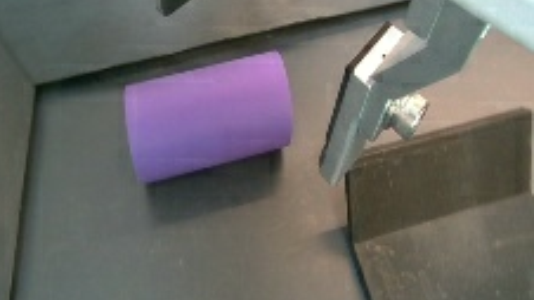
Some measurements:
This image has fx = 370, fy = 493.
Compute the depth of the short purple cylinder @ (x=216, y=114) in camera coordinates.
22.3 centimeters

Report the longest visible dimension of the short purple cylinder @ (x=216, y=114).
9.8 centimeters

